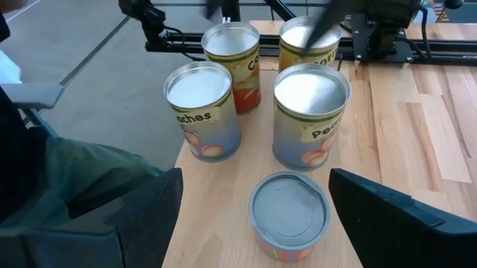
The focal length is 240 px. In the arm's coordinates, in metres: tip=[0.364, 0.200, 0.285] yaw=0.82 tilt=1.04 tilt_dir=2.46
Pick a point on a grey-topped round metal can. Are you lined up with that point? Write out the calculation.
Grey-topped round metal can: at (197, 85)
Where the gripper would land if lowered vertically: (266, 238)
Gap right in the picture ≈ -0.058 m
Gap up in the picture ≈ 0.135 m
Picture right, in the arm's axes = (cos(yaw), sin(yaw)) = (cos(0.82), sin(0.82)) = (0.682, 0.731)
Picture up, in the arm's axes = (-sin(yaw), cos(yaw)) = (-0.731, 0.682)
Move = gap right × picture right + gap up × picture up = -0.058 × (0.682, 0.731) + 0.135 × (-0.731, 0.682) = (-0.138, 0.050) m
Goal = tip + move = (0.364, 0.200) + (-0.138, 0.050) = (0.226, 0.250) m
Distance to move = √((-0.138)² + 0.050²) = 0.147 m
Lined up (within 0.02 m)? 0.147 ≥ 0.02, so no
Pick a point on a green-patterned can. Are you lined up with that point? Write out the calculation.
Green-patterned can: at (311, 88)
Where the gripper would land if lowered vertically: (266, 238)
Gap right in the picture ≈ 0.050 m
Gap up in the picture ≈ 0.115 m
Picture right, in the arm's axes = (cos(yaw), sin(yaw)) = (cos(0.82), sin(0.82)) = (0.682, 0.731)
Picture up, in the arm's axes = (-sin(yaw), cos(yaw)) = (-0.731, 0.682)
Move = gap right × picture right + gap up × picture up = 0.050 × (0.682, 0.731) + 0.115 × (-0.731, 0.682) = (-0.050, 0.115) m
Goal = tip + move = (0.364, 0.200) + (-0.050, 0.115) = (0.314, 0.315) m
Distance to move = √((-0.050)² + 0.115²) = 0.125 m
Lined up (within 0.02 m)? 0.125 ≥ 0.02, so no
